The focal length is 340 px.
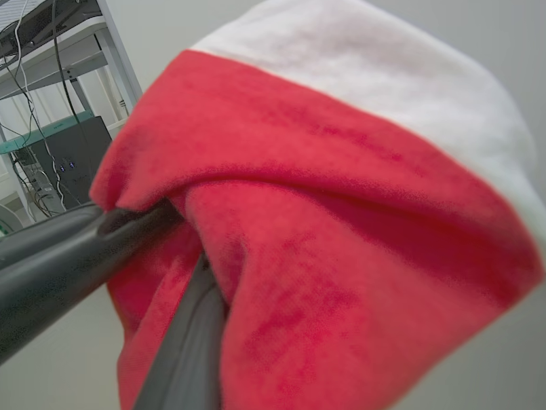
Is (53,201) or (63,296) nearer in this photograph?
(63,296)

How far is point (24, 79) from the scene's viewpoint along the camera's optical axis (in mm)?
1101

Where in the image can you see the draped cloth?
[333,185]

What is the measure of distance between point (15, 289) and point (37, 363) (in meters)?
1.084

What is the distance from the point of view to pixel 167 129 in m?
0.075

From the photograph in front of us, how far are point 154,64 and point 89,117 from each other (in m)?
1.412

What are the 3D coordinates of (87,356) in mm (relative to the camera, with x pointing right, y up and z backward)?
(-492, -404, -840)

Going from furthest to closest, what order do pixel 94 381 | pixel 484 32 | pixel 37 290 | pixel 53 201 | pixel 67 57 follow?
pixel 53 201 → pixel 67 57 → pixel 94 381 → pixel 484 32 → pixel 37 290

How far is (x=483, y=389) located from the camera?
55.1 centimetres

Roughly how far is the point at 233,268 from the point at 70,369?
100.1cm

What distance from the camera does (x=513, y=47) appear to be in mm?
528

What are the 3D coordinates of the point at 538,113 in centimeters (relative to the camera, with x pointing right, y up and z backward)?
(43.5, 15.0, -56.2)

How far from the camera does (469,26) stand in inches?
20.99

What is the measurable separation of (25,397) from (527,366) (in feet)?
3.566

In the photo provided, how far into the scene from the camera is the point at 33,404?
0.741 meters

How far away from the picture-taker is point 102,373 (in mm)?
773

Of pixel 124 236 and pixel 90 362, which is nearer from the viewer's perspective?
pixel 124 236

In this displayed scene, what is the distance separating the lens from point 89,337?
90.8cm
